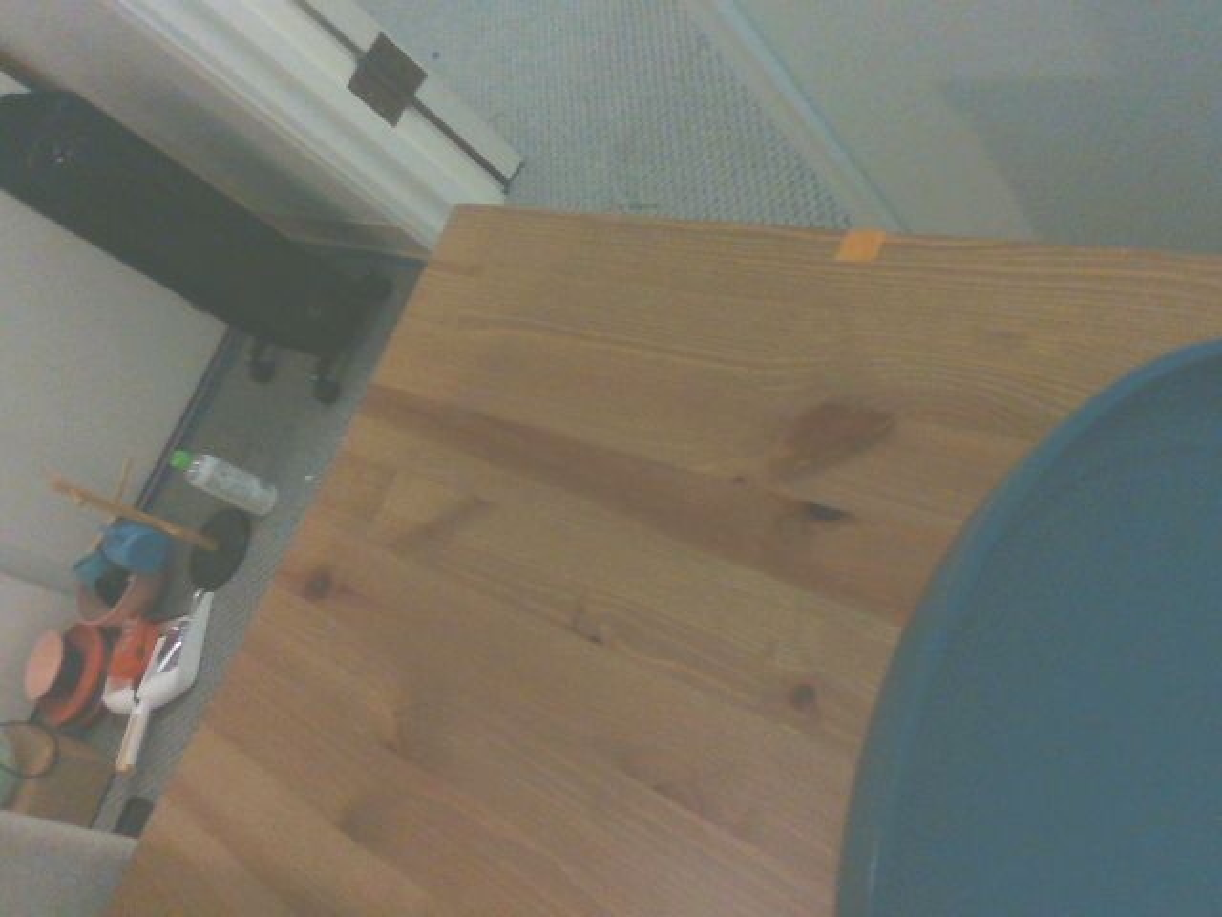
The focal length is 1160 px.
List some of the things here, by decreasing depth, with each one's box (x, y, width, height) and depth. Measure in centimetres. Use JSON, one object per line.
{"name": "blue cup", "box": [73, 550, 42, 38], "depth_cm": 207.2}
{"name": "orange bowl", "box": [38, 625, 69, 101], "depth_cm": 205.2}
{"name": "blue cup", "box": [101, 520, 69, 53], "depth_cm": 197.3}
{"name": "clear plastic bottle", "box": [172, 451, 105, 65], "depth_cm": 196.1}
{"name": "white dustpan", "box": [103, 590, 111, 184], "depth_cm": 193.9}
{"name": "wooden stand", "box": [48, 474, 172, 76], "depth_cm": 188.2}
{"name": "black suitcase", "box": [0, 92, 390, 309], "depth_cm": 170.8}

